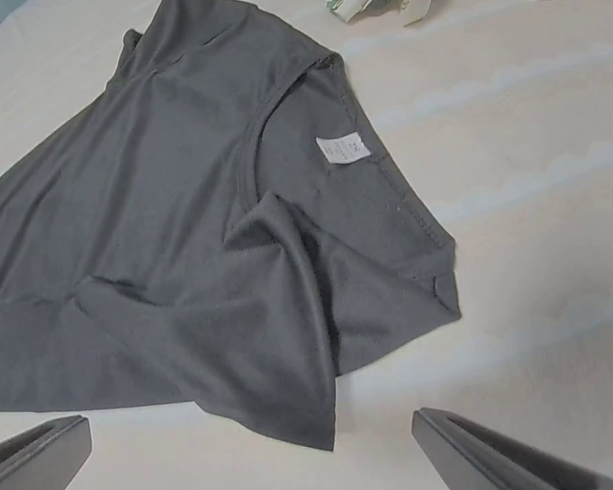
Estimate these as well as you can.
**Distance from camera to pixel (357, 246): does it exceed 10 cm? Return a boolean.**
True

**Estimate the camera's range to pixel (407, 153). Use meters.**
0.215 m

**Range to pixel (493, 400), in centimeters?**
15.0 cm

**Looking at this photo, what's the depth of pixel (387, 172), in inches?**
8.3 in

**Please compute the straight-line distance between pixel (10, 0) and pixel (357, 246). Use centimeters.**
199.8 cm

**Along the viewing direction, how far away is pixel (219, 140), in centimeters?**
25.3 cm

